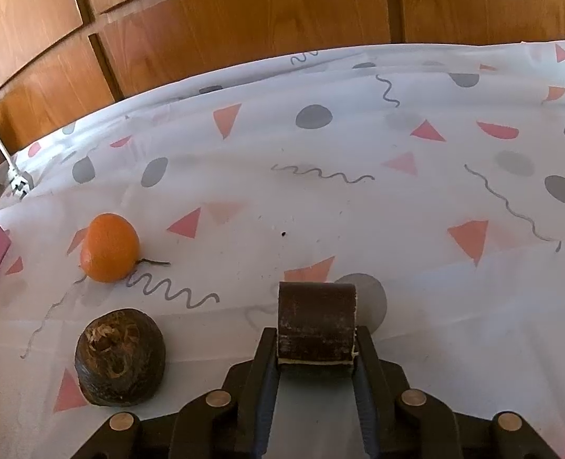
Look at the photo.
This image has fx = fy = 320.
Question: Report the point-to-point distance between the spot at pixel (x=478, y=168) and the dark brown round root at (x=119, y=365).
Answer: Approximately 21.9 centimeters

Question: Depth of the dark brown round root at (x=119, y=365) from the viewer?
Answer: Approximately 10.7 centimeters

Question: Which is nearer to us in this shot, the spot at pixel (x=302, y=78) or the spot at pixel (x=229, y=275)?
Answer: The spot at pixel (x=229, y=275)

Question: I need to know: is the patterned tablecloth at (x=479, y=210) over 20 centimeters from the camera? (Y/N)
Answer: N

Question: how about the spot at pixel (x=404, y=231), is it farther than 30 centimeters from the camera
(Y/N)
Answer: N

